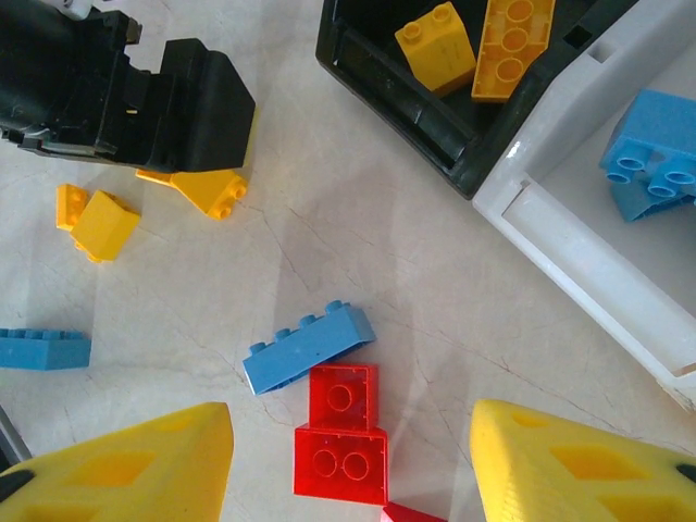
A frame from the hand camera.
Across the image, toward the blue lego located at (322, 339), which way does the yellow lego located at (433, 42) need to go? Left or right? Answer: Left.
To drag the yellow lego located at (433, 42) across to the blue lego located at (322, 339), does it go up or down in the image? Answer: Down.
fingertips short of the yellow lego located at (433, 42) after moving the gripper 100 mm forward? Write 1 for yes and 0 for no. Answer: 1
